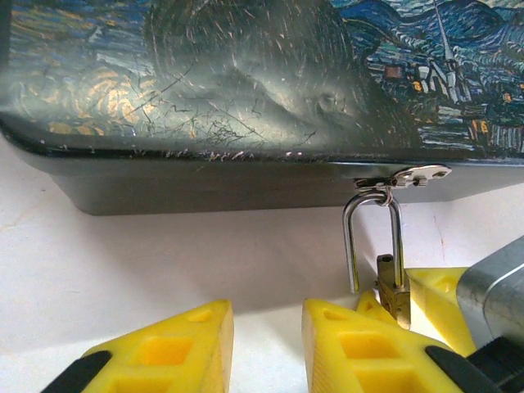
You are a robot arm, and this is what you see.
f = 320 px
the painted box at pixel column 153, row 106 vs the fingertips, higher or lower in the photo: higher
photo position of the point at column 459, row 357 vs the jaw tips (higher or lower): lower
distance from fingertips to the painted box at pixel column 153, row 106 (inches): 2.5
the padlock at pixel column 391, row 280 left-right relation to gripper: right
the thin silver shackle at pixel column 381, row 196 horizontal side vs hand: right
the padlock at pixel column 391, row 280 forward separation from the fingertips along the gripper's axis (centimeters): 5.5
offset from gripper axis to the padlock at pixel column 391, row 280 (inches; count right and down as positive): [2.4, 1.4]
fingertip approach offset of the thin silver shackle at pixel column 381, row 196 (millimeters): 47
